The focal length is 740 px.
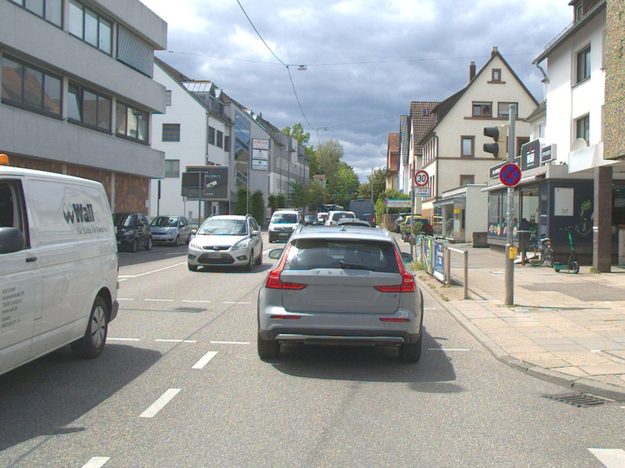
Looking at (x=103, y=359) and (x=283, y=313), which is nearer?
(x=283, y=313)

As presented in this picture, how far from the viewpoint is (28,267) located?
650 cm

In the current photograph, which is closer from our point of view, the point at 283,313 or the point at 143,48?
the point at 283,313

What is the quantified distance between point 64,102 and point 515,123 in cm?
3474

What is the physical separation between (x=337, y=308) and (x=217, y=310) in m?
5.52

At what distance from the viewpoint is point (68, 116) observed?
33494 millimetres

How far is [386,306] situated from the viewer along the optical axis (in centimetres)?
753

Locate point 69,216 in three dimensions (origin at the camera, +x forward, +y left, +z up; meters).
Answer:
(7.63, 2.41, 0.17)

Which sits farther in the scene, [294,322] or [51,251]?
[294,322]

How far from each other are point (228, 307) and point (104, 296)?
468 centimetres

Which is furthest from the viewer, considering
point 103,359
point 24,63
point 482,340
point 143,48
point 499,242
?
point 143,48

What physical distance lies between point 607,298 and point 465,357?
6.43 meters

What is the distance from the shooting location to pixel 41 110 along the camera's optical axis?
103 feet

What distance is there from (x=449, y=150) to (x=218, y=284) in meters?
41.7

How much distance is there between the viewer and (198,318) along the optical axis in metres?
11.5

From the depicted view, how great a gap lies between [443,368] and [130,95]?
33.5 metres

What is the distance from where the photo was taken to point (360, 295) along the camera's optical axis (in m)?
7.56

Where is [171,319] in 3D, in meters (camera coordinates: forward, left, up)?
(11.50, 2.13, -1.23)

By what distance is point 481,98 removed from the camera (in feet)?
183

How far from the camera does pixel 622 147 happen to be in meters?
17.2

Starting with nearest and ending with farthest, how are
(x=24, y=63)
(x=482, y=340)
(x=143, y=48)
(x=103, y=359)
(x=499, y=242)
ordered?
1. (x=103, y=359)
2. (x=482, y=340)
3. (x=24, y=63)
4. (x=499, y=242)
5. (x=143, y=48)

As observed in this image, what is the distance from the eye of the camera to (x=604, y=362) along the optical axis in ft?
26.1

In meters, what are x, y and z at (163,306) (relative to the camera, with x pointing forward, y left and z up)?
(12.93, 2.52, -1.18)
